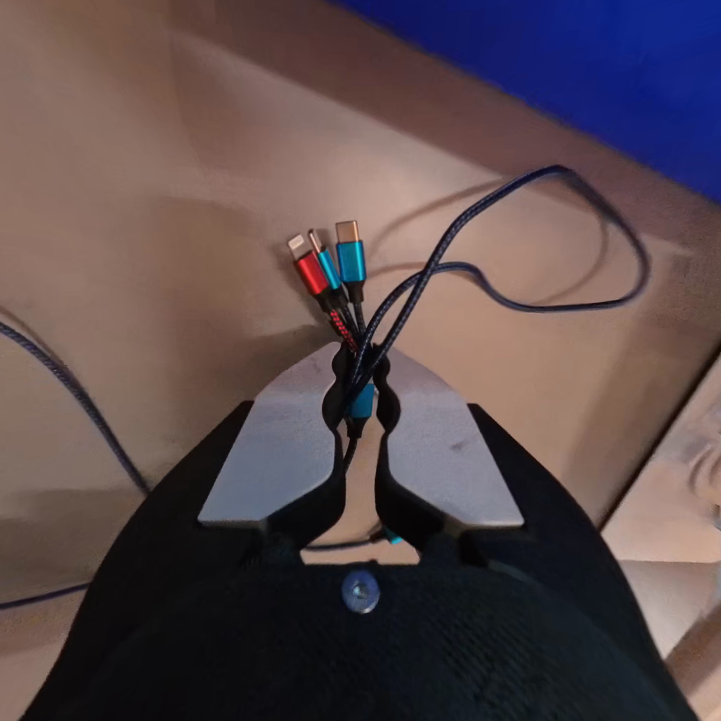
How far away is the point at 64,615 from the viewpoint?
21.0 cm

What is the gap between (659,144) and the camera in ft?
0.43

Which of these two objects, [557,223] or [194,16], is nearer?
[194,16]

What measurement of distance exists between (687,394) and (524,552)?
0.833 ft

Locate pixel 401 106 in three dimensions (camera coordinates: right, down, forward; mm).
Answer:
(17, -105, 136)

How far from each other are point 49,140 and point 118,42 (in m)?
0.04

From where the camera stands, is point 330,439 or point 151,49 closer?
point 330,439

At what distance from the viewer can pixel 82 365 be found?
0.509ft

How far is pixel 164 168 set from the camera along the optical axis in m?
0.13

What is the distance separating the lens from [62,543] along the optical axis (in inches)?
7.49

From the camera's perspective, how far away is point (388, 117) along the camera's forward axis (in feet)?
0.45

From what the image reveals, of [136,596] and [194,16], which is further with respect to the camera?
[194,16]

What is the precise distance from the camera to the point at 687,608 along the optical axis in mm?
329

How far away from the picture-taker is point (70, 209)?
0.433ft

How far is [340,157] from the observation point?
0.456ft

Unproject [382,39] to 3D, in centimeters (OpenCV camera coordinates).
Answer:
(0.8, -12.4, 12.6)

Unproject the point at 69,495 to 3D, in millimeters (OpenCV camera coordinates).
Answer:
(-164, 76, 179)

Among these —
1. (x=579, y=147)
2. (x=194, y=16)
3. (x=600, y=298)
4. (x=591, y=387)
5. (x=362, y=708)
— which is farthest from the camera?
(x=591, y=387)

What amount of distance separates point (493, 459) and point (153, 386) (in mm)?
164

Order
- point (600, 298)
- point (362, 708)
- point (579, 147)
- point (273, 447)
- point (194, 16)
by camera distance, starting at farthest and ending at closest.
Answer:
point (600, 298), point (579, 147), point (194, 16), point (273, 447), point (362, 708)

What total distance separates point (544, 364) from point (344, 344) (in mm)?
133

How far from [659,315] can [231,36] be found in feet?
0.83

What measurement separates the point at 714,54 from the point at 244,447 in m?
0.15
